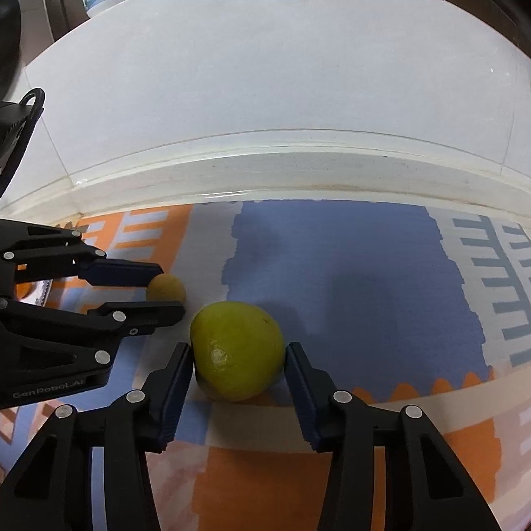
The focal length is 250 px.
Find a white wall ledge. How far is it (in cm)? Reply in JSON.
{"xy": [275, 163], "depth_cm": 22.6}
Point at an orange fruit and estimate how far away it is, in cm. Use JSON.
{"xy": [24, 289], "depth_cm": 21.0}
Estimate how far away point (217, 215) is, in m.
0.229
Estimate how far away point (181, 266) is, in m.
0.196
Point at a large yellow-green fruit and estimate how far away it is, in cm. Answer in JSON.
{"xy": [237, 350], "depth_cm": 10.1}
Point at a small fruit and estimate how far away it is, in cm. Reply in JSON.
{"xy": [166, 288], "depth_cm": 15.6}
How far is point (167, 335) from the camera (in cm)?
15.7
